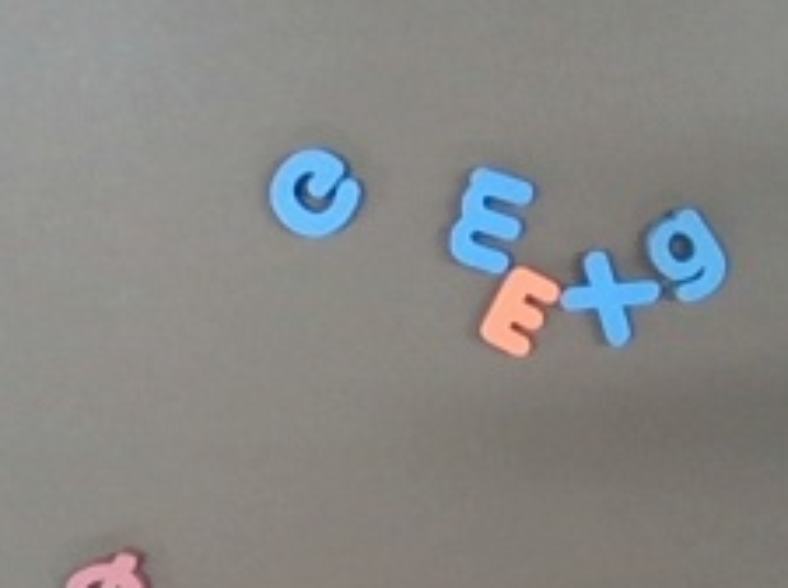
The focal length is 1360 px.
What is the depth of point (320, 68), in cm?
51.0
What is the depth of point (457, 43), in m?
0.508
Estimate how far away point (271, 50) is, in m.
0.508
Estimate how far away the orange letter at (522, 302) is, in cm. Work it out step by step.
Actual span ≈ 3.2 cm
Opposite edges: (500, 346), (538, 271)
Apparent span = √((538 - 500)² + (346 - 271)²) = 84 px
Distance = focal length · actual span / apparent span = 1360 · 3.2 / 84 = 51.8 cm
